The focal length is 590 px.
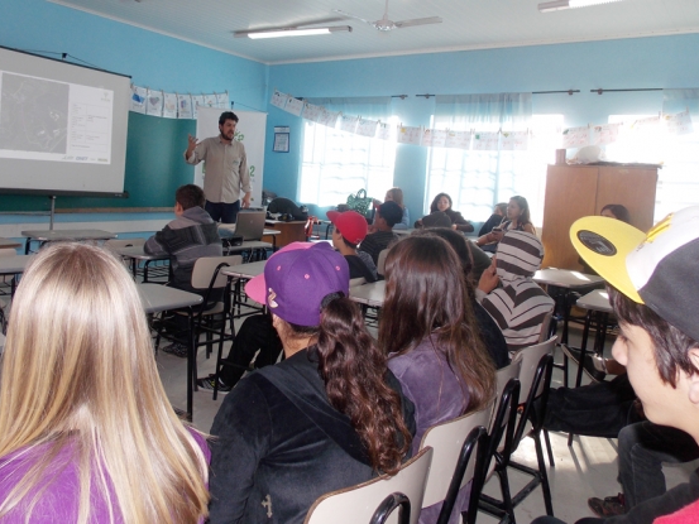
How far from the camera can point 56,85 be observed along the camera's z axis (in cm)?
563

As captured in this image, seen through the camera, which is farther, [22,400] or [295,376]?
[295,376]

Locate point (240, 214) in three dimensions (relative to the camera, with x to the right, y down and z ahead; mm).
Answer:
(-1041, -460, 5605)

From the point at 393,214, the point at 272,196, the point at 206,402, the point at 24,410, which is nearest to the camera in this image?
the point at 24,410

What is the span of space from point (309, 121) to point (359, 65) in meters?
1.11

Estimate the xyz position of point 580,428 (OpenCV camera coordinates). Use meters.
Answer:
(0.95, 0.69, 2.44)

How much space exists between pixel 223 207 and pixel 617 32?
15.4 feet

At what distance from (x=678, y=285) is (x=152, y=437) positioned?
0.71m

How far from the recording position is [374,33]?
700 cm

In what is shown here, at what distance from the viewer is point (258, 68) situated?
8.92 m

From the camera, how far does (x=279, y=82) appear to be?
29.5 feet

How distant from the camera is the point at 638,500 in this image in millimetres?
1984

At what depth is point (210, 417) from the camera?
3.11 metres

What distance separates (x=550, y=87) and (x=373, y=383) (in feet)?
21.3

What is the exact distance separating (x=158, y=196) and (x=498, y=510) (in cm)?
619

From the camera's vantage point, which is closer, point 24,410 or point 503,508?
point 24,410

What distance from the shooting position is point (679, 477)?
9.35 feet

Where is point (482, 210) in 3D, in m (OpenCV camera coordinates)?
(1.65, -0.64, 7.32)

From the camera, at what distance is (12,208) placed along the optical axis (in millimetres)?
5894

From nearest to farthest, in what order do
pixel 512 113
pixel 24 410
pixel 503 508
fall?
pixel 24 410 < pixel 503 508 < pixel 512 113

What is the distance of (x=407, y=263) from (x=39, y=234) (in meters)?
3.52

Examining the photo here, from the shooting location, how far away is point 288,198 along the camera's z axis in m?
8.49

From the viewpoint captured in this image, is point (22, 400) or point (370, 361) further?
point (370, 361)
